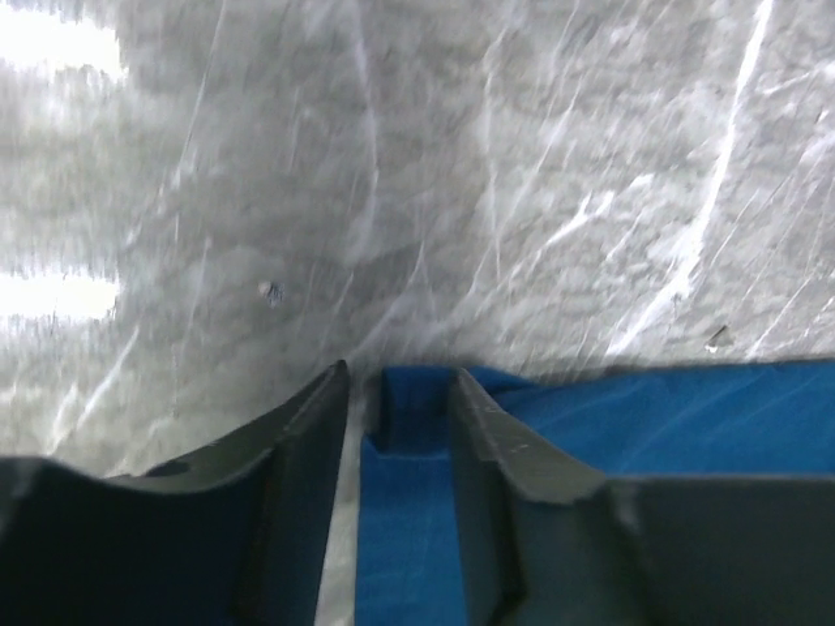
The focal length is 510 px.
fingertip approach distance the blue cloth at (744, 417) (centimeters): 3
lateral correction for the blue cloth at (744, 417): right
